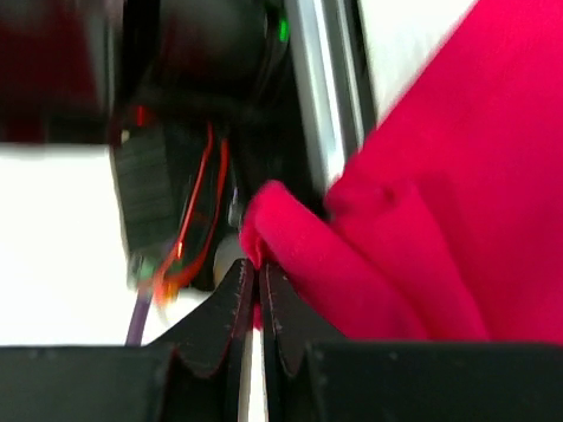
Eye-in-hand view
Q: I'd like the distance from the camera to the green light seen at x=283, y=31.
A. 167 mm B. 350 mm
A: A. 167 mm
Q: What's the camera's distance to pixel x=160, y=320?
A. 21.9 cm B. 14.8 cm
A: A. 21.9 cm
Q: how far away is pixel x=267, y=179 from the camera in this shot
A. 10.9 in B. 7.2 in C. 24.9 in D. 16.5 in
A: B. 7.2 in
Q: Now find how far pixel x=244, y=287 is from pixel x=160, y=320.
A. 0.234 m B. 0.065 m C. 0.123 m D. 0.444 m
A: C. 0.123 m
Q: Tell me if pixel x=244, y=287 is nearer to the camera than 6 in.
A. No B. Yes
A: B. Yes
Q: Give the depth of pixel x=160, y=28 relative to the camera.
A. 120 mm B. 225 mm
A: A. 120 mm
